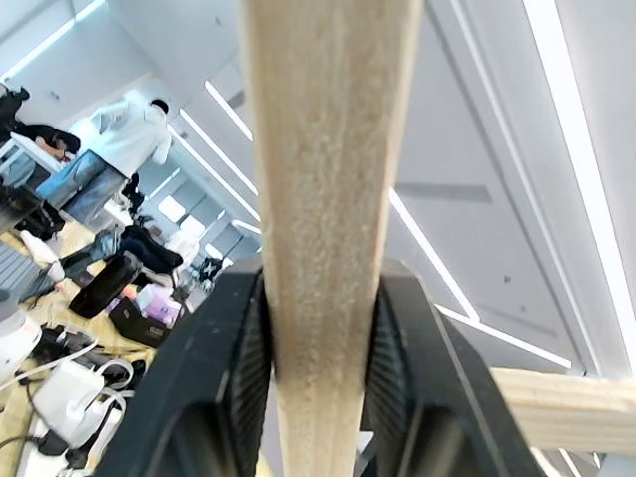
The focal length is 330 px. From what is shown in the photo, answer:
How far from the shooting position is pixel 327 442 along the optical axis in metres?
0.095

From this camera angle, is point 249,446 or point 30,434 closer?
point 249,446

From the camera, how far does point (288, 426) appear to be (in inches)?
3.56

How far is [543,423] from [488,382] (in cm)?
7.2

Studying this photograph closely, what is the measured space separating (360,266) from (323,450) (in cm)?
6.8

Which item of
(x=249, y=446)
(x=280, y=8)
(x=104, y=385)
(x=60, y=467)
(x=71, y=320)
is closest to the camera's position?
(x=280, y=8)

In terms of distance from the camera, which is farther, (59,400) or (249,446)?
(59,400)

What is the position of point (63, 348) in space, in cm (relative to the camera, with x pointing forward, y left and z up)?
(69.7, 54.2, -23.6)

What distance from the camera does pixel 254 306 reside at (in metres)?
0.070

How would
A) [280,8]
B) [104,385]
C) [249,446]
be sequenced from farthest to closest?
[104,385] → [249,446] → [280,8]

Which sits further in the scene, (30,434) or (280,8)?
(30,434)

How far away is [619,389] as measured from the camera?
0.108 metres

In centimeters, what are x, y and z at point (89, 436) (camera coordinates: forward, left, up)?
(49.6, 34.9, -30.4)

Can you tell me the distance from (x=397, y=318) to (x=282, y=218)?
3.0cm

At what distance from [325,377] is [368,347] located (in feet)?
0.047

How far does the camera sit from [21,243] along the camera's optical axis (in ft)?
3.550

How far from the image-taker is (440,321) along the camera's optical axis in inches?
2.56

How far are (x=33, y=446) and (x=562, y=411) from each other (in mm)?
632

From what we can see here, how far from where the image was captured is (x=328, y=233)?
0.061 metres

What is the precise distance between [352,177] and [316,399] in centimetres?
5.9

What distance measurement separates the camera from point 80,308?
38.64 inches

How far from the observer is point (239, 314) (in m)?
0.067

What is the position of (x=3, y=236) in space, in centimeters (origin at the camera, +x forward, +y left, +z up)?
(102.6, 98.0, 0.3)
